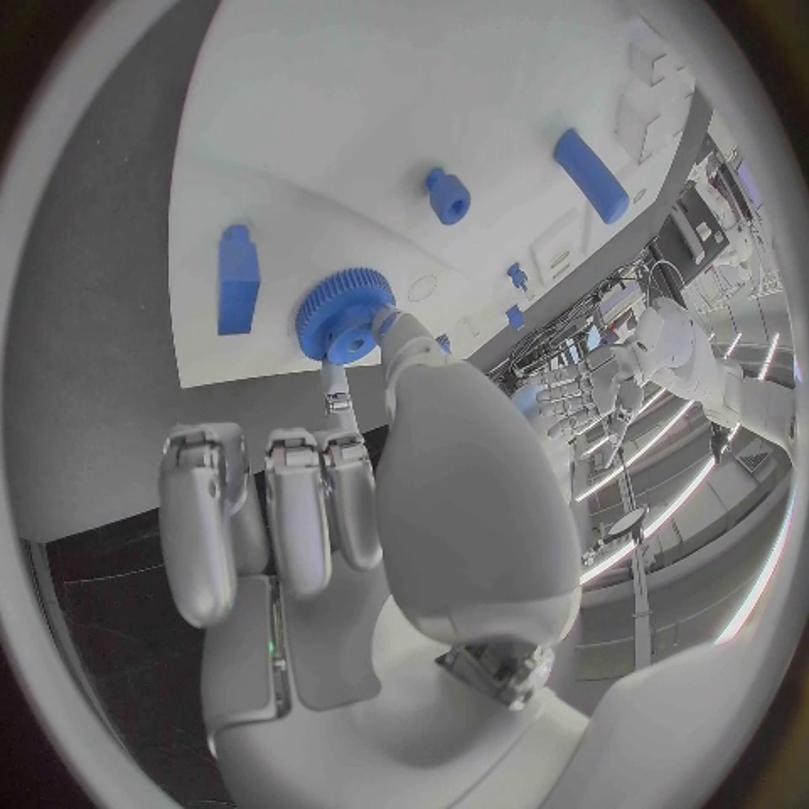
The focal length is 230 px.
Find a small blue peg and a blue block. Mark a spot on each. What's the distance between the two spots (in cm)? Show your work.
Small blue peg: pixel (445, 192), depth: about 6.2 cm
Blue block: pixel (238, 278), depth: about 5.2 cm
Gap in the image plane: about 6.8 cm
Depth gap = 6.2 - 5.2 = 1.0 cm
Straight-line distance = sqrt(gap in the image plane^2 + depth gap^2) = sqrt(6.8^2 + 1.0^2) = 6.9 cm
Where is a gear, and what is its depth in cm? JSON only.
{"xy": [344, 314], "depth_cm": 11.2}
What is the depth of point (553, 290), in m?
0.307
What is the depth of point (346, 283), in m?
0.103
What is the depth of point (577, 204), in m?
0.125
